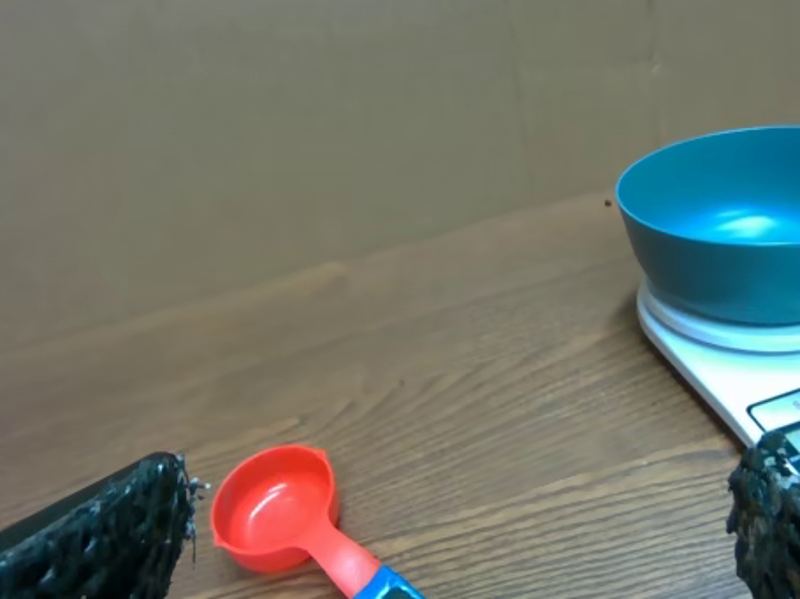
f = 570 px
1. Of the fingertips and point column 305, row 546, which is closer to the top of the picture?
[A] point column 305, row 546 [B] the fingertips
B
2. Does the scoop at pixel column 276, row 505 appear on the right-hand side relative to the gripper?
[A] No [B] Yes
A
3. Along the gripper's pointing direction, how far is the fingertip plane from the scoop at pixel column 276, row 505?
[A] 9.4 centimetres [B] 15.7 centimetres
B
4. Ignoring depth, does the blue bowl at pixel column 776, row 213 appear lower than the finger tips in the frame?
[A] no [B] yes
A
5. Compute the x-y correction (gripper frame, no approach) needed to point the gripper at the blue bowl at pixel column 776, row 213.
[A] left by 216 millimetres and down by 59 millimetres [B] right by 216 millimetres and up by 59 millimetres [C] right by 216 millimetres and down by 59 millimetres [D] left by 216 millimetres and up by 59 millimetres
C
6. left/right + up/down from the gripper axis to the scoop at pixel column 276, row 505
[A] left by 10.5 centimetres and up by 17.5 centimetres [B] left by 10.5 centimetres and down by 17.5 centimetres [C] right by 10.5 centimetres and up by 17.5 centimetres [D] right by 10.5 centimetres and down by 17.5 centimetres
B
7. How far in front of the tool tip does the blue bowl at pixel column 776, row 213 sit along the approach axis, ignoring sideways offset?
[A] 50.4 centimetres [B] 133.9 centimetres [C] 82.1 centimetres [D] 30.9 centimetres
D
